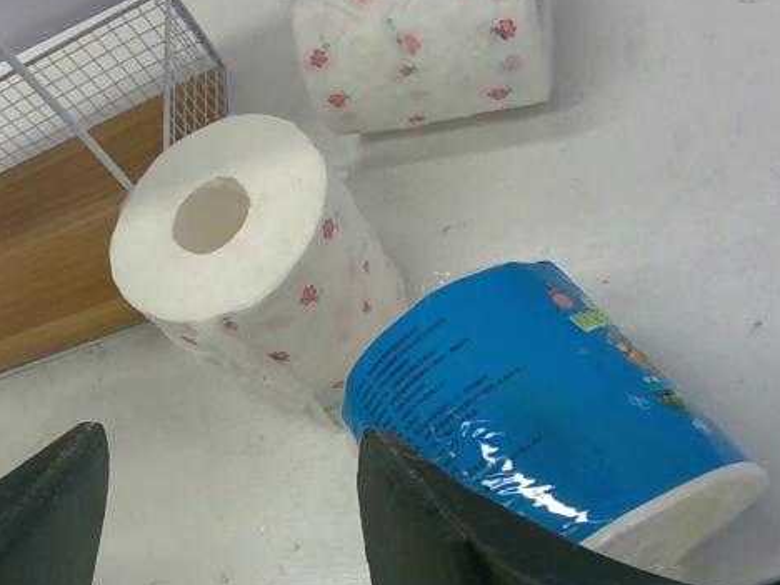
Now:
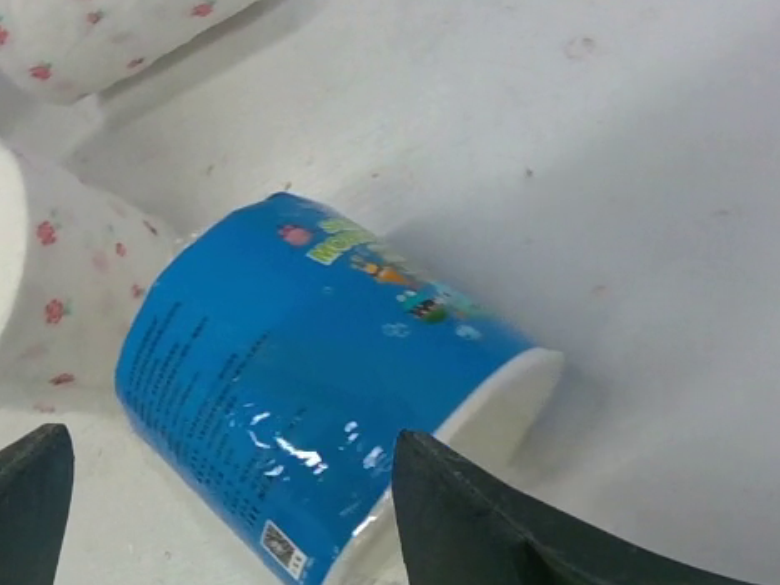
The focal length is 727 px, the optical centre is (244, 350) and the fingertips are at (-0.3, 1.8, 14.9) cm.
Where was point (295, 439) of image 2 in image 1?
[522, 461]
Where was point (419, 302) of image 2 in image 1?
[662, 388]
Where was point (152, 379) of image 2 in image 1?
[396, 374]
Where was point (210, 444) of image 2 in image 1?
[436, 444]
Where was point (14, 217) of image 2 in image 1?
[309, 205]
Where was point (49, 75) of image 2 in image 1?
[342, 105]
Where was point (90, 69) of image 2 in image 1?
[378, 111]
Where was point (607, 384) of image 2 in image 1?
out of view
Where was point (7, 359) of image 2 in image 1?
[255, 319]
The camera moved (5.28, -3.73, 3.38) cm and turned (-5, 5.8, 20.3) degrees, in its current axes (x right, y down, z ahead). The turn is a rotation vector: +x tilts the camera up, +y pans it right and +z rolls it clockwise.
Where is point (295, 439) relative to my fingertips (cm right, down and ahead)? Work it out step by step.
Match in image 1: (522, 461)
Lens distortion: small
Corrected for the turn = (522, 461) rotated by (5, -5.8, -20.3) degrees = (450, 309)
Disparity in x = 450 - 295 = 155 px
Pixels from centre = 450 - 244 = 206 px
Depth = (focal length × move right - pixels from centre × move ahead) / disparity = (727 × 5.28 - 206 × 3.38) / 155 = (3838.56 - 696.28) / 155 = 3142.28 / 155 = 20.3 cm
Right of the camera = (x - centre x) × depth / focal length = (295 - 244) × 20.3 / 727 = 1.4 cm
Down from the camera = (y - centre y) × depth / focal length = (439 - 350) × 20.3 / 727 = 2.5 cm
From the fingertips = (right, down, depth) - fingertips = (1.4, 2.5, 20.3) - (-0.3, 1.8, 14.9) = (1.7, 0.7, 5.4) cm
Between the fingers? no
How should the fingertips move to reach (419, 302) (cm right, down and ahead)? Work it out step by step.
Match in image 1: (662, 388)
Lens distortion: small
Corrected for the turn = (662, 388) rotated by (5, -5.8, -20.3) degrees = (550, 197)
Disparity in x = 550 - 419 = 131 px
Pixels from centre = 550 - 244 = 306 px
Depth = (focal length × move right - pixels from centre × move ahead) / disparity = (727 × 5.28 - 306 × 3.38) / 131 = (3838.56 - 1034.28) / 131 = 2804.28 / 131 = 21.4 cm
Right of the camera = (x - centre x) × depth / focal length = (419 - 244) × 21.4 / 727 = 5.2 cm
Down from the camera = (y - centre y) × depth / focal length = (302 - 350) × 21.4 / 727 = -1.4 cm
From the fingertips = (right, down, depth) - fingertips = (5.2, -1.4, 21.4) - (-0.3, 1.8, 14.9) = (5.5, -3.2, 6.5) cm
Between the fingers? no
